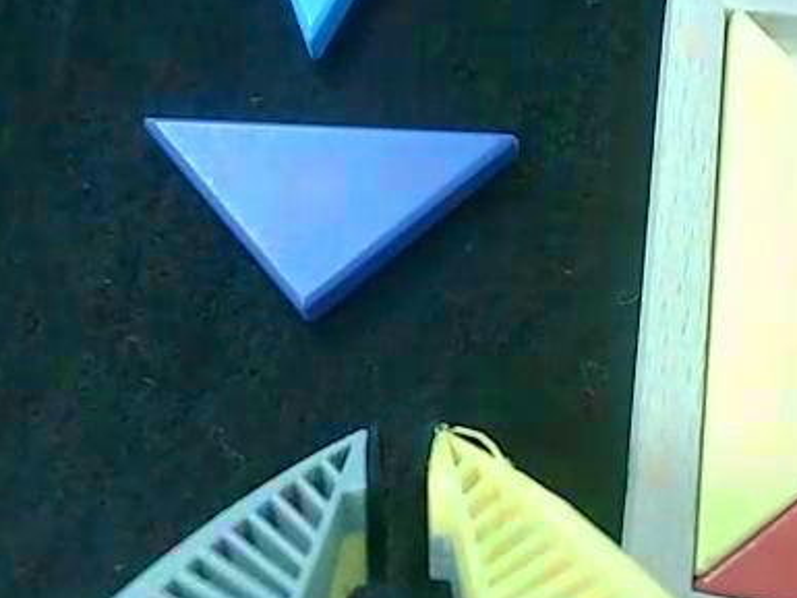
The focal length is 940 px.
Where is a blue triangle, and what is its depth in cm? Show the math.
Location: (323, 203)
Edge pixels: (323, 312), (331, 128)
Span in pixels = √((331 − 323)² + (312 − 128)²) = 184 px
Physical span ≈ 3.2 cm
Distance from the camera = focal length × physical span ÷ span in pixels = 940 × 3.2 ÷ 184 = 16.3 cm
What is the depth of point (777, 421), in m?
0.147
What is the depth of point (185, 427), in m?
0.157
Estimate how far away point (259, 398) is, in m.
0.158
